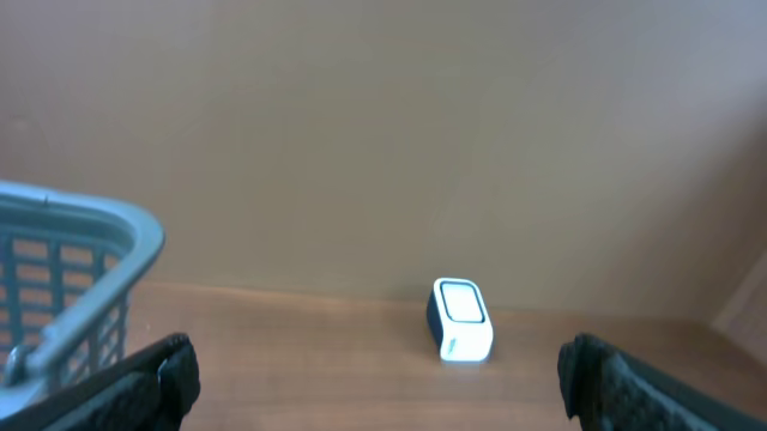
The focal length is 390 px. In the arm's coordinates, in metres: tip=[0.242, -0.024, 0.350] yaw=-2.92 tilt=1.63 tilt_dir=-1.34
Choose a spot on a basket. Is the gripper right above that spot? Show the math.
Basket: at (80, 241)
Where the gripper would land: below the image
Error right in the image ~ -0.218 m
Error up in the image ~ 0.196 m
Image right, in the arm's axes = (cos(yaw), sin(yaw)) = (cos(-2.92), sin(-2.92)) = (-0.976, -0.220)
Image up, in the arm's axes = (-sin(yaw), cos(yaw)) = (0.220, -0.976)
Move = error right * image right + error up * image up = -0.218 * (-0.976, -0.220) + 0.196 * (0.220, -0.976) = (0.256, -0.143) m
New position = tip + move = (0.242, -0.024) + (0.256, -0.143) = (0.498, -0.167) m
Distance to move = sqrt(0.256**2 + (-0.143)**2) = 0.293 m
Lined up (within 0.02 m)? 0.293 >= 0.02, so no
